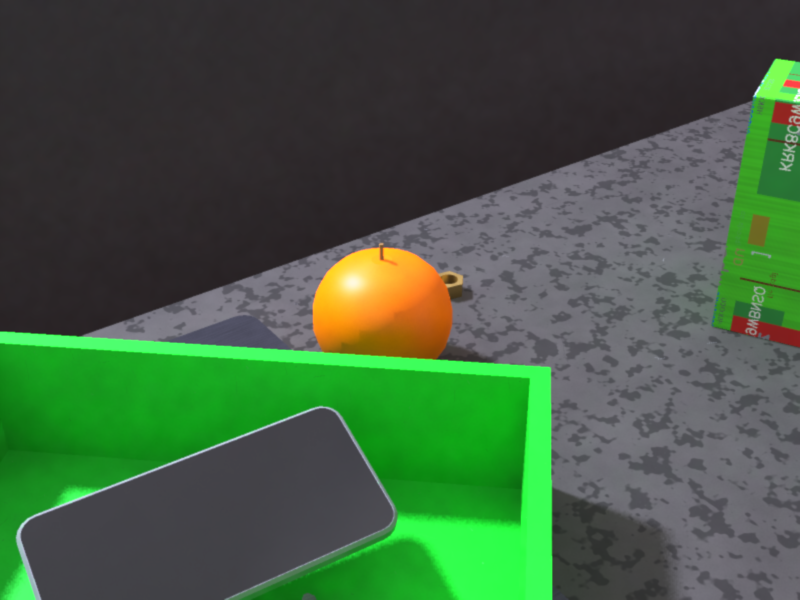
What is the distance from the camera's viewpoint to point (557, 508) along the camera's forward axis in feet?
1.751

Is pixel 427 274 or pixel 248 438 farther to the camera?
pixel 427 274

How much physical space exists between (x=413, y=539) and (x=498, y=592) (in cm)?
5.2

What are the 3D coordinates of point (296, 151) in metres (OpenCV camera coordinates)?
(-0.105, -0.150, 1.049)

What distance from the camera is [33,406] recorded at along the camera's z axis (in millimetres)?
551

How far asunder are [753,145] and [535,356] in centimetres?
18.0

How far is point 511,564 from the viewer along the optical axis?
496 mm

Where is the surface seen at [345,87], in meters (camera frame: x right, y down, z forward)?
(-0.055, -0.215, 1.051)

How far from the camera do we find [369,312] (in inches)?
22.75

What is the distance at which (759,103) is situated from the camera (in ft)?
1.943

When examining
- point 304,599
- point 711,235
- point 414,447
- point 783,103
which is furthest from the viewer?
point 711,235

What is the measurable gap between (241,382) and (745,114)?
65.1 centimetres

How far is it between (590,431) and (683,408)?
0.061m

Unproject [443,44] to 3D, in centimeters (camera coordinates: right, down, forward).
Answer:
(4.6, -27.2, 110.4)

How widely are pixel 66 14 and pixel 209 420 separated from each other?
463 mm

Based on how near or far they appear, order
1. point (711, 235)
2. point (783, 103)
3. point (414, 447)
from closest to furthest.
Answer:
point (414, 447) → point (783, 103) → point (711, 235)

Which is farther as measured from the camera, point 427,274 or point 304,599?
point 427,274

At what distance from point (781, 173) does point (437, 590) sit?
31.8cm

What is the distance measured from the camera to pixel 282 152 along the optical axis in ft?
3.409

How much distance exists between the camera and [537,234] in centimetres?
78.4

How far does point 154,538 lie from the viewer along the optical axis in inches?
17.57

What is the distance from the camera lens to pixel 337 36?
1019mm
